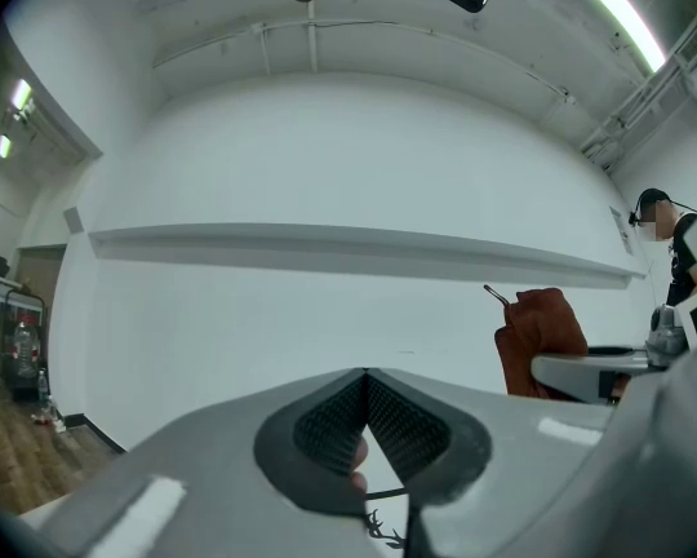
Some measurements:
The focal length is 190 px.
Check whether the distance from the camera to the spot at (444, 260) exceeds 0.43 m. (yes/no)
yes
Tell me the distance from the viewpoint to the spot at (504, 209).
The camera is 0.765 m from the spot at (504, 209).
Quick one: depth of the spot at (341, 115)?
Looks like 0.909 m.
